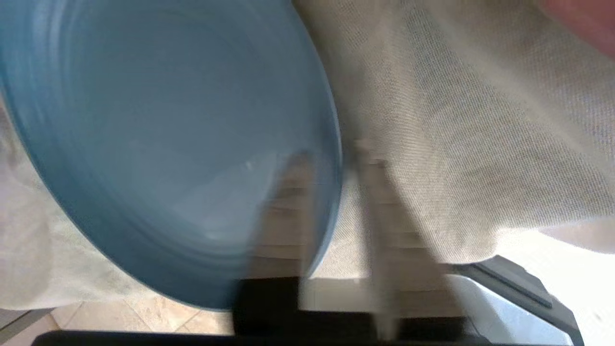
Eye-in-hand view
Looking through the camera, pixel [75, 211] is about 18cm away.
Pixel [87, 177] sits 19cm from the camera.
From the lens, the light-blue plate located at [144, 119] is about 17cm away.
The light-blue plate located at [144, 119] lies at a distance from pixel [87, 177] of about 5cm.
